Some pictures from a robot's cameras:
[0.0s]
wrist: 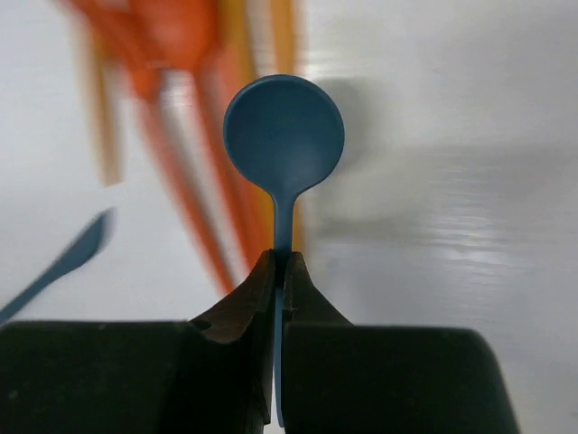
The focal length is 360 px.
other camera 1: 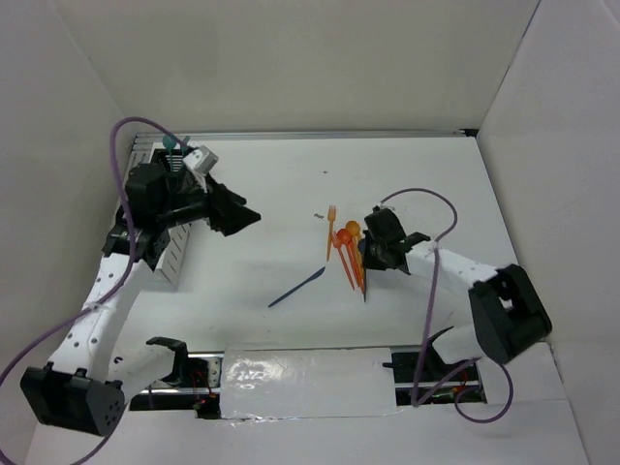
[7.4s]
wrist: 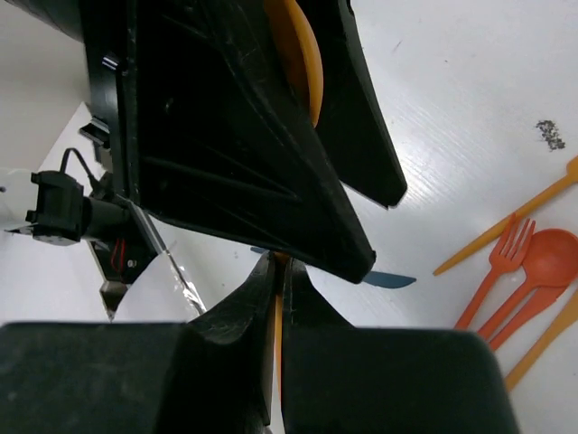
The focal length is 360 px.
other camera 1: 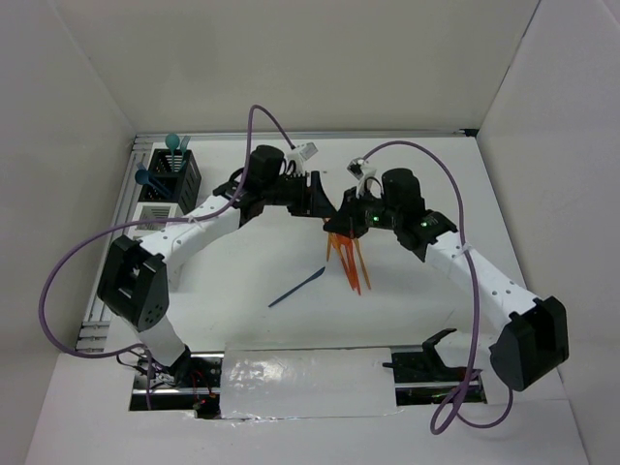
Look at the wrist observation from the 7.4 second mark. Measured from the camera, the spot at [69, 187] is 45.4 centimetres away.
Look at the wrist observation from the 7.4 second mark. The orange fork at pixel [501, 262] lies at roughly 28.8 centimetres from the camera.
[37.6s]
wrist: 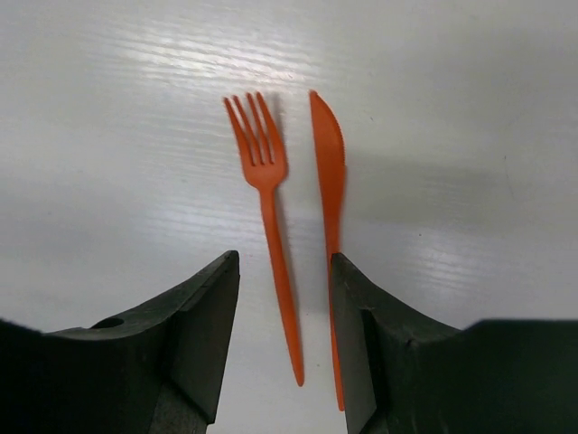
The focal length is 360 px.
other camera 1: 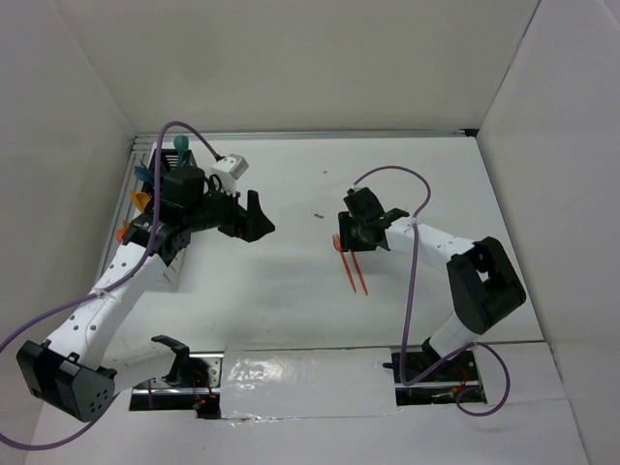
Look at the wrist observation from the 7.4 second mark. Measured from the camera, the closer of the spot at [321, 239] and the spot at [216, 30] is the spot at [216, 30].
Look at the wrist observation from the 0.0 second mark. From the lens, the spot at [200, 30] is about 14.0 centimetres away.
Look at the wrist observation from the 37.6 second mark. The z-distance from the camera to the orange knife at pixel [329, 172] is 17.3 centimetres.
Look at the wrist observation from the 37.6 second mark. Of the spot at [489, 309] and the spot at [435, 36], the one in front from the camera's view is the spot at [435, 36].
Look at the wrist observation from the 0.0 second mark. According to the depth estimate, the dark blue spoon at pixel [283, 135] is 12.5 centimetres from the camera.
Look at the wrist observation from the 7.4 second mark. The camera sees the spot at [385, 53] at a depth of 38.1 centimetres.
